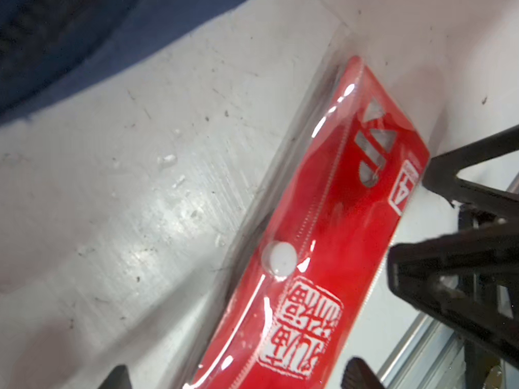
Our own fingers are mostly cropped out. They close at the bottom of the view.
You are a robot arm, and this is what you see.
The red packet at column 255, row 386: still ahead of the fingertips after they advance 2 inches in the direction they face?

no

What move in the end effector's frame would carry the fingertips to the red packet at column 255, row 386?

right: 0.5 inches; down: 1.3 inches; forward: 1.0 inches

